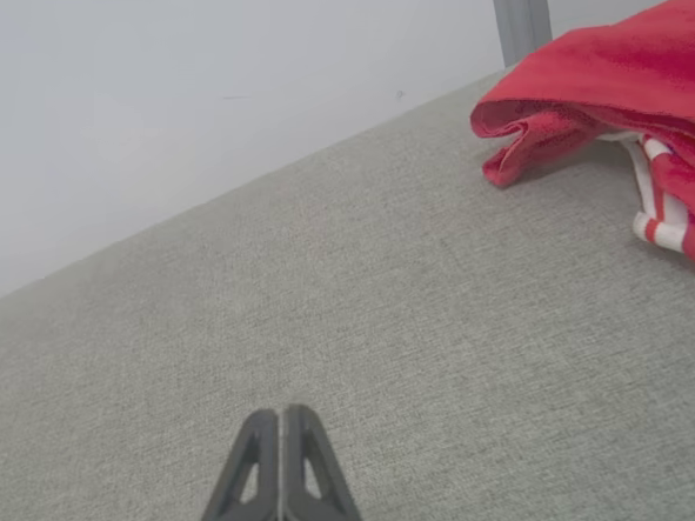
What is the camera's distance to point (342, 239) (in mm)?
303

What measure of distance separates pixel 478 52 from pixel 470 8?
41mm

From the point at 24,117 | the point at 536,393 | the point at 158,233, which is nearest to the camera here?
the point at 536,393

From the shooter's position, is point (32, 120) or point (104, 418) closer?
point (104, 418)

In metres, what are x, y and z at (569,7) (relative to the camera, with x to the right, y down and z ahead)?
(0.227, -0.260, 0.666)

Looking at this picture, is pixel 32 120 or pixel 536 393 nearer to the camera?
pixel 536 393

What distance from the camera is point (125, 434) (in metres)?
0.237

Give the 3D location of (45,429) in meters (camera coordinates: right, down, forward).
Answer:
(-0.145, 0.081, 0.257)

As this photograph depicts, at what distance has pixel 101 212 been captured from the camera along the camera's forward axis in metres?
0.605

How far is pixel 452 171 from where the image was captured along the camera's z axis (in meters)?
0.325

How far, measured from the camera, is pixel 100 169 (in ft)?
1.918

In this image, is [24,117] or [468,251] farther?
[24,117]

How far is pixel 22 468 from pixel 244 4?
0.448 meters

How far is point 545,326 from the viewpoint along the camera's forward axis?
0.218 meters

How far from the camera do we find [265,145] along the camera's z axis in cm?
60.9

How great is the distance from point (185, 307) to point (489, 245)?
0.502 ft

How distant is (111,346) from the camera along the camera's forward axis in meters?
0.294

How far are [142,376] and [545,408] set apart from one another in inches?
6.93

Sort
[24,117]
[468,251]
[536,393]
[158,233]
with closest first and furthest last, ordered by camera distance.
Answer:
[536,393], [468,251], [158,233], [24,117]

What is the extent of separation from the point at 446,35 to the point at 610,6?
7.90 inches

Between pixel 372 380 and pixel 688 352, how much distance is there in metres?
0.101

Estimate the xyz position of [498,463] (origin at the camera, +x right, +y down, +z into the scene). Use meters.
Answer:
(0.046, 0.063, 0.181)

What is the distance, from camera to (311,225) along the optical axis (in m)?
0.328
